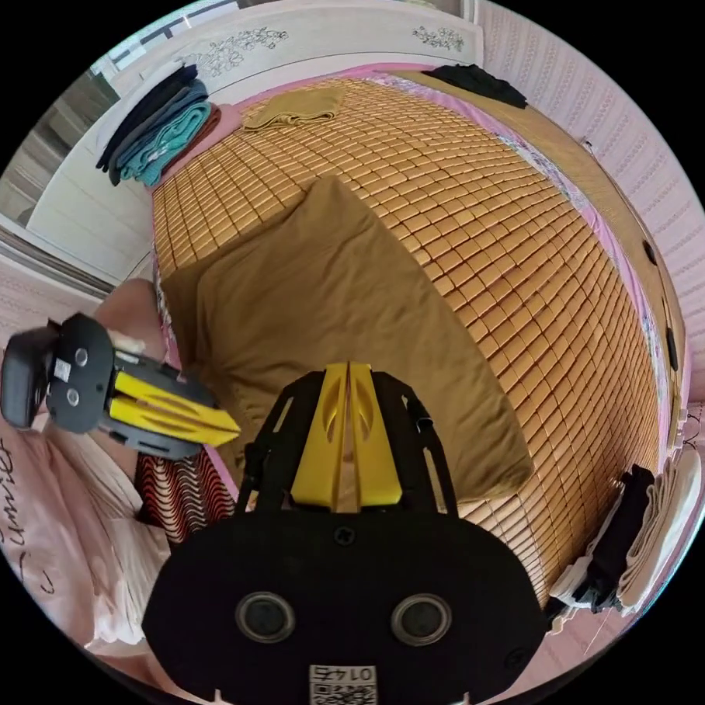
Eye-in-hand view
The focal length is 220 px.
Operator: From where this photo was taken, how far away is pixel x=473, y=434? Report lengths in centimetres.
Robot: 18.9 cm.
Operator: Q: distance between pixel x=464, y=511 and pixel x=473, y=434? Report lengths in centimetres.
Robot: About 8.8 cm, straight-line.
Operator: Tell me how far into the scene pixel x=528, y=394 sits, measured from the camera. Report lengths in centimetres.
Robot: Its depth is about 19.8 cm.
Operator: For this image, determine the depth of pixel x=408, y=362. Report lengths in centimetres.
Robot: About 20.6 cm.
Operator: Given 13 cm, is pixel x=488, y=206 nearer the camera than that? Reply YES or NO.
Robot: NO
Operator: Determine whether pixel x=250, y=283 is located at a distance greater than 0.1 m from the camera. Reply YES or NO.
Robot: YES
